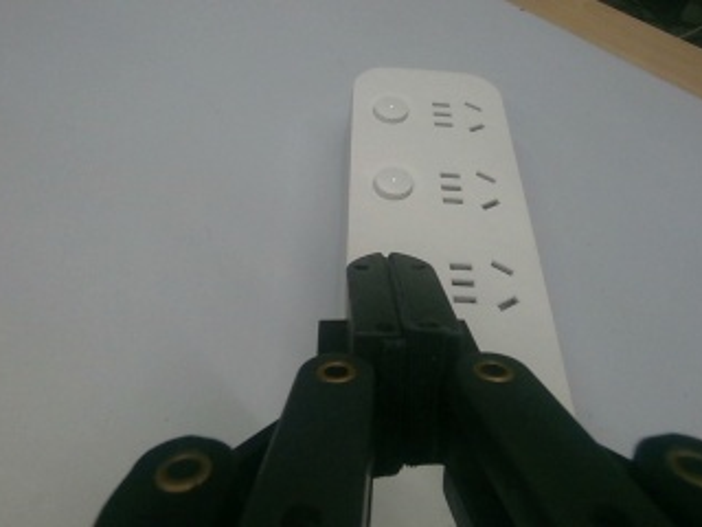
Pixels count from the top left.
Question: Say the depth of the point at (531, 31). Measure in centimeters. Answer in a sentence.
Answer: The camera sees the point at (531, 31) at a depth of 31.0 centimeters.

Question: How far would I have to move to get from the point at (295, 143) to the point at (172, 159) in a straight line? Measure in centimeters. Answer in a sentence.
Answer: Going straight from the point at (295, 143) to the point at (172, 159) covers 5.8 centimeters.

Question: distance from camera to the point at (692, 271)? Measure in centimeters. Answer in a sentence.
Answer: From where the picture was taken, the point at (692, 271) is about 21.2 centimeters away.

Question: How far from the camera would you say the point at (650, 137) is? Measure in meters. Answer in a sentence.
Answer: The point at (650, 137) appears at a camera distance of 0.259 meters.

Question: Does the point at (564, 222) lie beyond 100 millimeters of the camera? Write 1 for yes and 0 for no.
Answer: 1

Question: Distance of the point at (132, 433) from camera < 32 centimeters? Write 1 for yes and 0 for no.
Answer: 1

